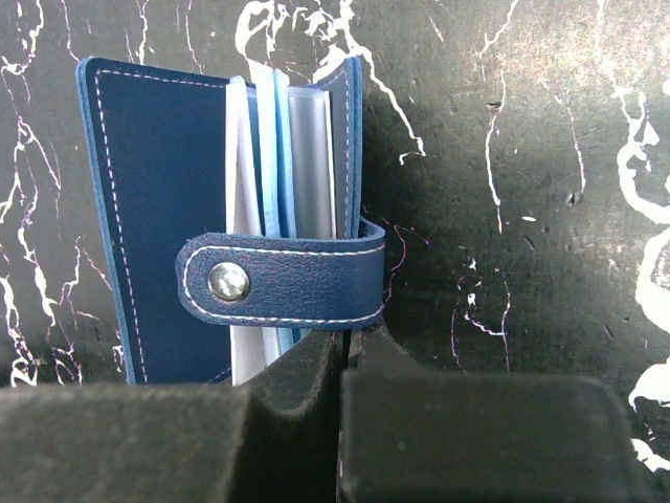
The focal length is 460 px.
The camera is separated from the spot at pixel (560, 137) by 14cm.
Comparing the spot at pixel (548, 356) with the spot at pixel (183, 214), the object at greater depth is the spot at pixel (548, 356).
The spot at pixel (635, 55) appears at a camera distance of 13cm.
The depth gap between the spot at pixel (253, 302) and the farther spot at pixel (655, 418) is 4cm.
Along the camera's viewing axis, the spot at pixel (108, 290) is 25cm out.
The spot at pixel (560, 137) lies at a distance from the spot at pixel (635, 55) of about 3cm.
